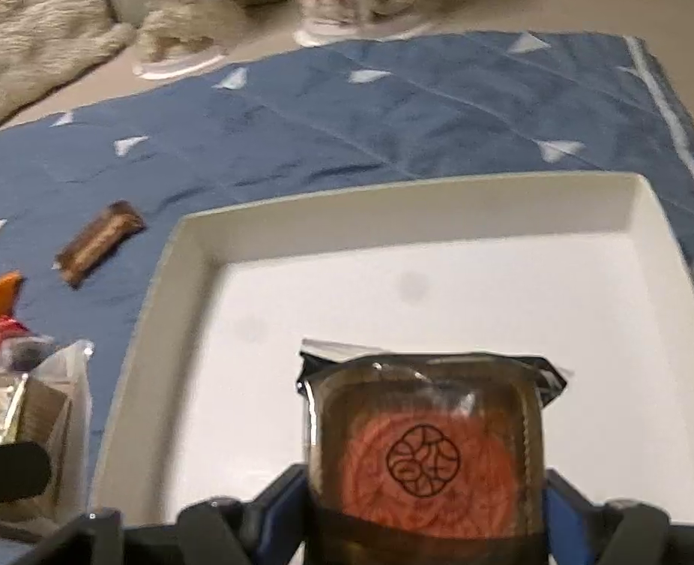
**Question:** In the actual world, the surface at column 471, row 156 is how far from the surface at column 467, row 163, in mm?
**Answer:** 10 mm

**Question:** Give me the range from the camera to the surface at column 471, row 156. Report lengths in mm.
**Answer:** 453 mm

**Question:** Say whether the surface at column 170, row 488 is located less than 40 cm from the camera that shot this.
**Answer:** yes

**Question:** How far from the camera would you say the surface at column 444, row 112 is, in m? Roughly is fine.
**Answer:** 0.49 m

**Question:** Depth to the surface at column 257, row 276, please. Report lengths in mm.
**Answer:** 409 mm

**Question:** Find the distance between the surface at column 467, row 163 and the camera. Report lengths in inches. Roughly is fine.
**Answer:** 18 in

